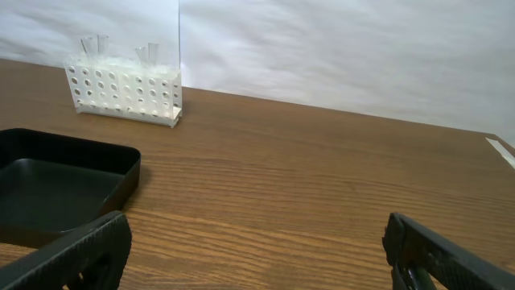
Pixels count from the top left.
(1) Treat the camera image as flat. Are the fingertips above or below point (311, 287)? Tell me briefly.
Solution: The fingertips appear above point (311, 287) in the camera image.
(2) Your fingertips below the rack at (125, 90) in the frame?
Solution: Yes.
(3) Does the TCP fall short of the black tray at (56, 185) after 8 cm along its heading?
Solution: Yes
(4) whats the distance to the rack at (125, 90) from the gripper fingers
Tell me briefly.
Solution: It's 42.9 cm.
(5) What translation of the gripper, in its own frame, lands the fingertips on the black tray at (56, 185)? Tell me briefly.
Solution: It's 24.7 cm left, 11.8 cm down and 18.1 cm forward.
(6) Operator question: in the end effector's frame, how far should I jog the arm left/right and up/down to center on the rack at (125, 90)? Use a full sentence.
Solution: It's 22.9 cm left and 5.2 cm down in the gripper's frame.
